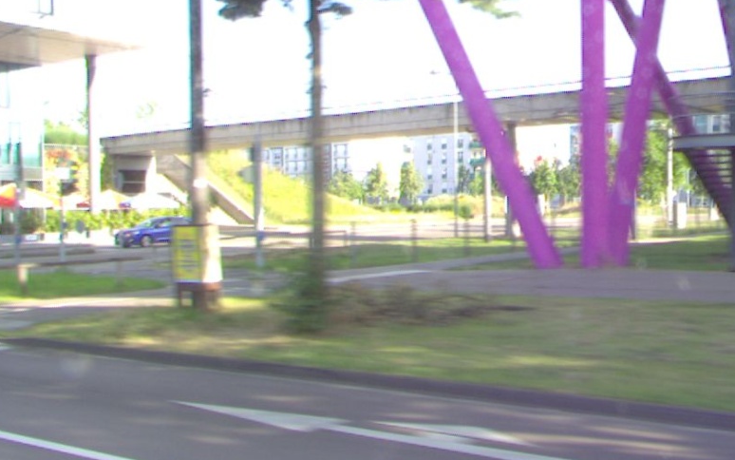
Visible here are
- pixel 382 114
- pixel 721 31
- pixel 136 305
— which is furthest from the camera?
pixel 382 114

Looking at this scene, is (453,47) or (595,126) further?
(453,47)

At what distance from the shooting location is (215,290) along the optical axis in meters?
15.8

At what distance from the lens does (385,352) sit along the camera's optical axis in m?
10.3

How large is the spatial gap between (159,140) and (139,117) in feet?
45.8

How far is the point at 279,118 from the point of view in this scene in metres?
60.9

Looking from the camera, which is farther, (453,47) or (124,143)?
(124,143)

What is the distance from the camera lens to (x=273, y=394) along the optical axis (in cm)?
901

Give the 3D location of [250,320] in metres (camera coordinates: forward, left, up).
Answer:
(13.41, 1.55, -1.21)

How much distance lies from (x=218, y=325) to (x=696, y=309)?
678cm

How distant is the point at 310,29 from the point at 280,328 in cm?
374

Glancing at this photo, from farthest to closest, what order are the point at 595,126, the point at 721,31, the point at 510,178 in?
the point at 721,31
the point at 510,178
the point at 595,126

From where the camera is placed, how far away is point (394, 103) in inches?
2157

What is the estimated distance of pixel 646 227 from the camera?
3970 centimetres

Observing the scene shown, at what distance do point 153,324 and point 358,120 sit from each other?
143 ft

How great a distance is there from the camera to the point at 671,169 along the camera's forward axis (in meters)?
64.8

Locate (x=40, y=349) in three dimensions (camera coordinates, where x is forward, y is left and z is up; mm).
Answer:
(13057, 4110, -1480)

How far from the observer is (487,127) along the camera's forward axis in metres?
23.7

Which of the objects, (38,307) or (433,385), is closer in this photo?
(433,385)

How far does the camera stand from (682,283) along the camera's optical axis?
17.5 meters

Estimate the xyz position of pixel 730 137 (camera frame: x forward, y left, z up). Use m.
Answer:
(21.79, -8.91, 2.20)

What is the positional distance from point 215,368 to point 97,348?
2318mm

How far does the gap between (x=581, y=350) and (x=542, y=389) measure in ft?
7.38
